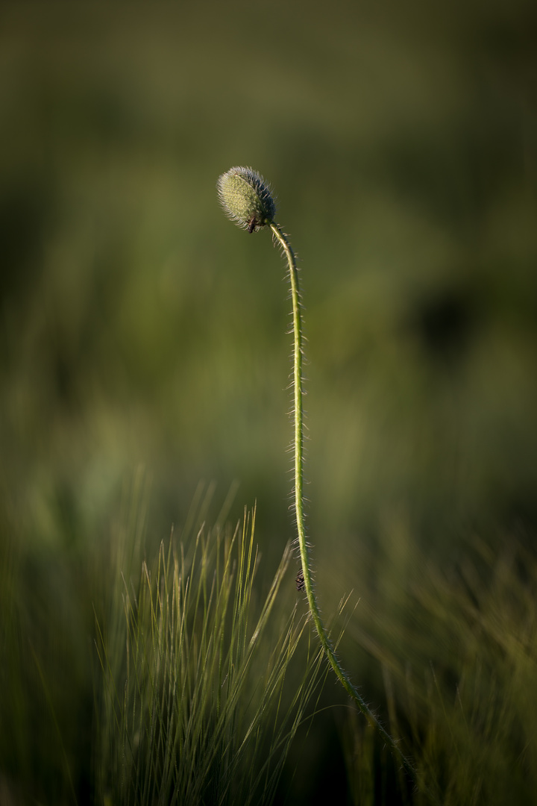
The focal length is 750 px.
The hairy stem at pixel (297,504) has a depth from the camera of 0.205 m.
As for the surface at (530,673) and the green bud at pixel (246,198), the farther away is the surface at (530,673).
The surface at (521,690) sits 0.252 m from the camera.
